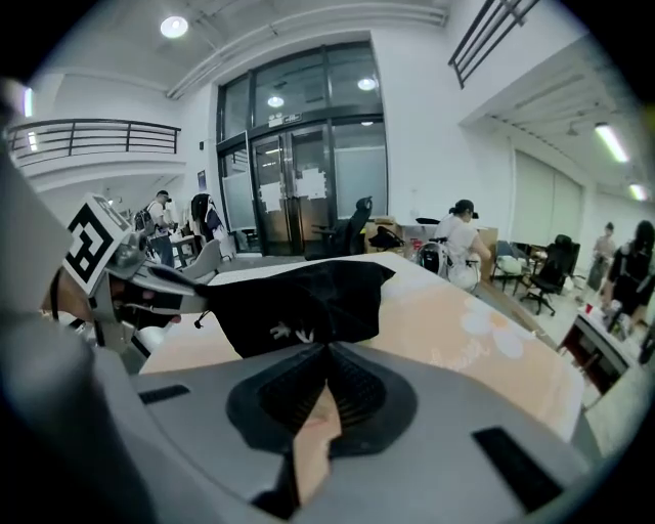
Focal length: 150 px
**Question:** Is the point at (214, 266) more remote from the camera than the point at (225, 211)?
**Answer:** No.

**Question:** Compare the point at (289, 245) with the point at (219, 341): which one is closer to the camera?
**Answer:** point at (219, 341)

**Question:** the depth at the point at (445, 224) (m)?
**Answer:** 1.23

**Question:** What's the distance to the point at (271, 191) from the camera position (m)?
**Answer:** 2.73

